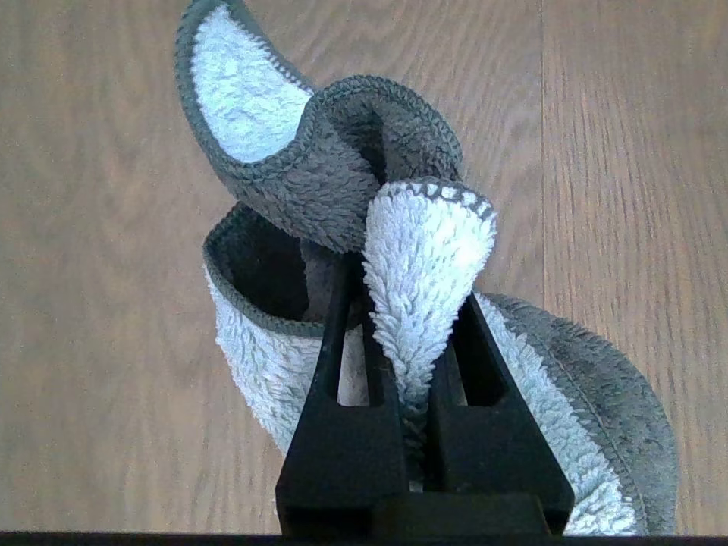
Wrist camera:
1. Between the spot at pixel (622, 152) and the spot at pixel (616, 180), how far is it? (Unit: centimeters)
1.3
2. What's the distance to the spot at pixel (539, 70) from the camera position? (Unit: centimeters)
22.3
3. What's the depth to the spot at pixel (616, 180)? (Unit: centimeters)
22.7
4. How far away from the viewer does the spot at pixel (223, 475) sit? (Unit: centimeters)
22.0
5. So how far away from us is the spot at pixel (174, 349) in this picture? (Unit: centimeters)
21.7
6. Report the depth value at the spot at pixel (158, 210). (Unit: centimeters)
21.4
